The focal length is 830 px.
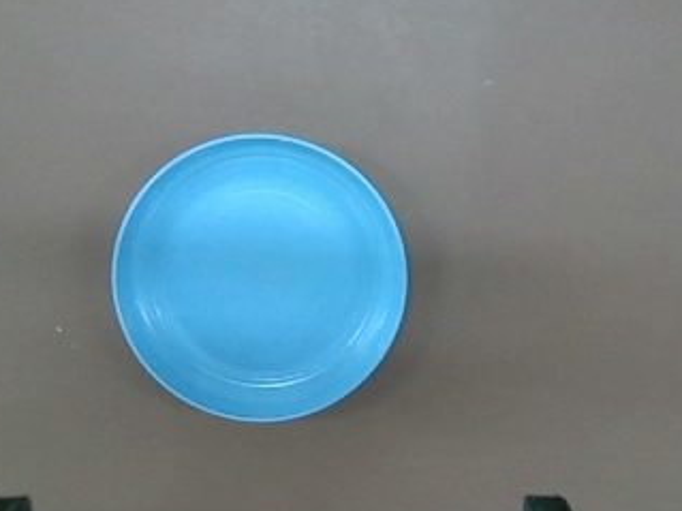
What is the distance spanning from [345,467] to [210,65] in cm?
30.0

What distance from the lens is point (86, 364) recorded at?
592mm

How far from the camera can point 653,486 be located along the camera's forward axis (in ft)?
2.017

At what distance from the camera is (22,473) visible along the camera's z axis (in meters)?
0.606

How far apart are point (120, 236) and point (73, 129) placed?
0.276ft

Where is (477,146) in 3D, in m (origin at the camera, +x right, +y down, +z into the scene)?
(0.094, -0.075, 0.568)

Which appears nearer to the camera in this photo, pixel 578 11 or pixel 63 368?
pixel 578 11

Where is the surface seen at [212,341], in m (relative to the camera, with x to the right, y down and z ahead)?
(-0.090, 0.059, 0.582)

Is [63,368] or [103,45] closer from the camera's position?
[103,45]

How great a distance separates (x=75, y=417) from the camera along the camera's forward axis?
599mm

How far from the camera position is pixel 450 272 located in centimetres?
58.3

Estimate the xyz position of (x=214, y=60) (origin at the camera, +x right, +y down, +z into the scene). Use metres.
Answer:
(-0.086, -0.132, 0.554)

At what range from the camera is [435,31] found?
21.77 inches

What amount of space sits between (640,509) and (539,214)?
9.15 inches

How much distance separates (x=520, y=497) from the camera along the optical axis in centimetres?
61.4

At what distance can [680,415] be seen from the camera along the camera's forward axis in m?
0.605

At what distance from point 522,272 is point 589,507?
18.3 cm

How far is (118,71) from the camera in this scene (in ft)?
1.819

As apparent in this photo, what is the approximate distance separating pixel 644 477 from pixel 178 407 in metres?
0.341

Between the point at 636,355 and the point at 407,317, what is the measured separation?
166 millimetres
